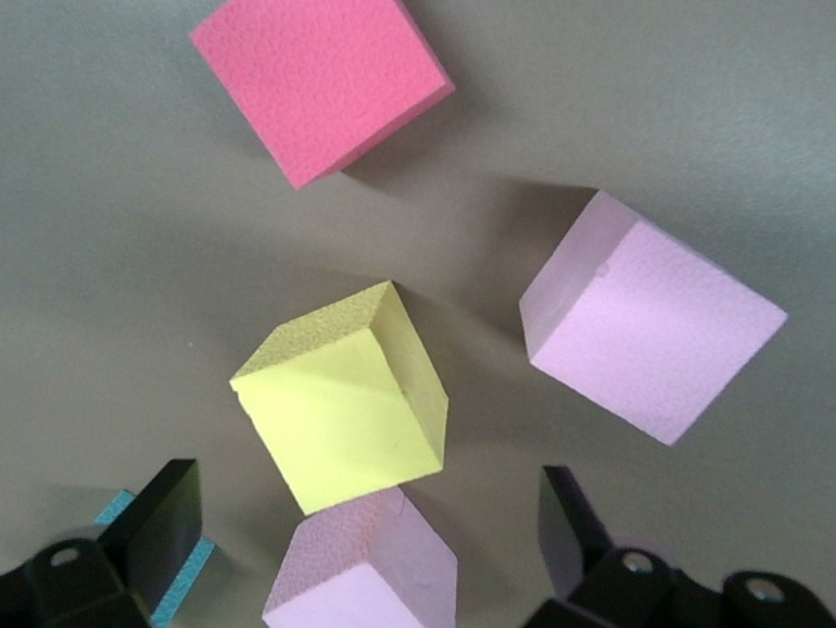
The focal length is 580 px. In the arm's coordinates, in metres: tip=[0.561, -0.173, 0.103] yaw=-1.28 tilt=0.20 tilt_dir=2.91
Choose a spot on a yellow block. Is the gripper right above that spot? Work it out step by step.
Yellow block: pixel (340, 393)
Spot straight below the gripper: (392, 411)
Offset right in the picture ≈ -0.019 m
Offset up in the picture ≈ 0.007 m
Picture right, in the arm's axes = (cos(yaw), sin(yaw)) = (cos(-1.28), sin(-1.28)) = (0.287, -0.958)
Picture up, in the arm's axes = (-sin(yaw), cos(yaw)) = (0.958, 0.287)
Move = offset right · picture right + offset up · picture up = -0.019 · (0.287, -0.958) + 0.007 · (0.958, 0.287) = (0.001, 0.020) m
New position = tip + move = (0.561, -0.173) + (0.001, 0.020) = (0.562, -0.153) m
Length of the move = √(0.001² + 0.020²) = 0.02002 m
Lined up (within 0.02 m)? 0.02002 ≥ 0.02, so no
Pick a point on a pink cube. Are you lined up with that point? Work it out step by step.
Pink cube: pixel (367, 564)
Spot straight below the gripper: (392, 411)
Offset right in the picture ≈ -0.013 m
Offset up in the picture ≈ -0.072 m
Picture right, in the arm's axes = (cos(yaw), sin(yaw)) = (cos(-1.28), sin(-1.28)) = (0.287, -0.958)
Picture up, in the arm's axes = (-sin(yaw), cos(yaw)) = (0.958, 0.287)
Move = offset right · picture right + offset up · picture up = -0.013 · (0.287, -0.958) + (-0.072) · (0.958, 0.287) = (-0.073, -0.008) m
New position = tip + move = (0.561, -0.173) + (-0.073, -0.008) = (0.488, -0.181) m
Length of the move = √((-0.073)² + (-0.008)²) = 0.073 m
Lined up (within 0.02 m)? 0.073 ≥ 0.02, so no
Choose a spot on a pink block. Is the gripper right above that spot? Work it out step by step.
Pink block: pixel (632, 318)
Spot straight below the gripper: (392, 411)
Offset right in the picture ≈ 0.081 m
Offset up in the picture ≈ 0.038 m
Picture right, in the arm's axes = (cos(yaw), sin(yaw)) = (cos(-1.28), sin(-1.28)) = (0.287, -0.958)
Picture up, in the arm's axes = (-sin(yaw), cos(yaw)) = (0.958, 0.287)
Move = offset right · picture right + offset up · picture up = 0.081 · (0.287, -0.958) + 0.038 · (0.958, 0.287) = (0.060, -0.067) m
New position = tip + move = (0.561, -0.173) + (0.060, -0.067) = (0.621, -0.240) m
Length of the move = √(0.060² + (-0.067)²) = 0.090 m
Lined up (within 0.02 m)? 0.090 ≥ 0.02, so no
